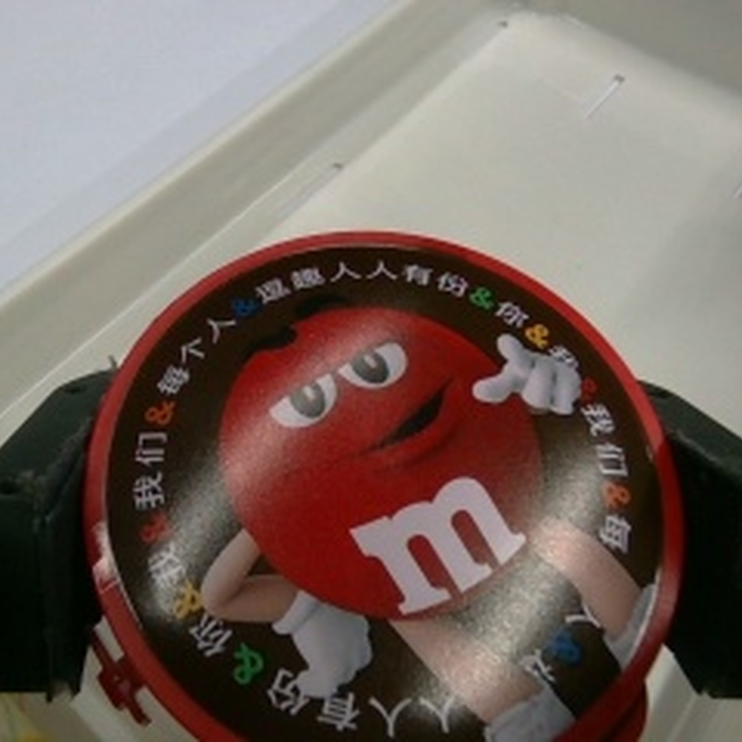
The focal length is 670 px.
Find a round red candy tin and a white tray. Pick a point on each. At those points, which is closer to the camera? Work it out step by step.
Round red candy tin: pixel (384, 530), depth ≈ 7.2 cm
White tray: pixel (660, 146), depth ≈ 25.9 cm
Depths: 7.2 < 25.9
Answer: round red candy tin
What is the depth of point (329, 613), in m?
0.069
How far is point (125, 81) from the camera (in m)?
0.280
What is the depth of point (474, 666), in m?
0.067
